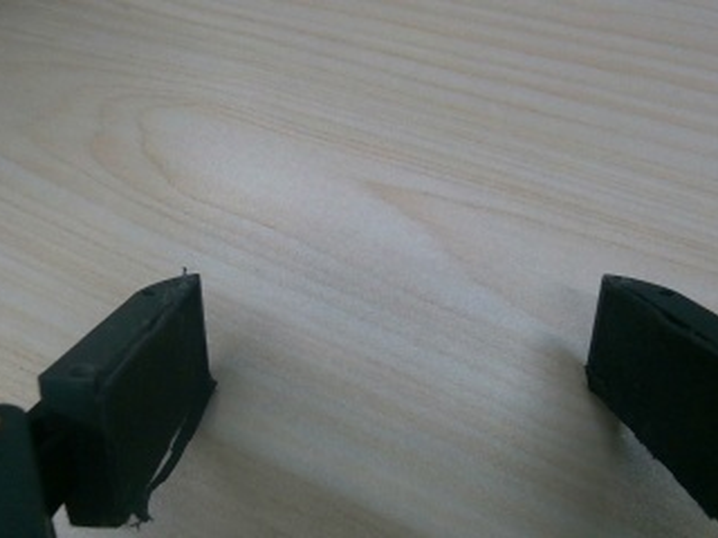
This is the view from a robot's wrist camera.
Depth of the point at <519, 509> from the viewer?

9.0 cm.

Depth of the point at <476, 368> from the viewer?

10.3 cm.

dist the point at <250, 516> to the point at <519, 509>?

5.0 cm.

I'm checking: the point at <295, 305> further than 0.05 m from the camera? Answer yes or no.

Yes.

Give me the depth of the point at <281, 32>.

15.7 cm.

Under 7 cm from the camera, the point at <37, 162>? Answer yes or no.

No.

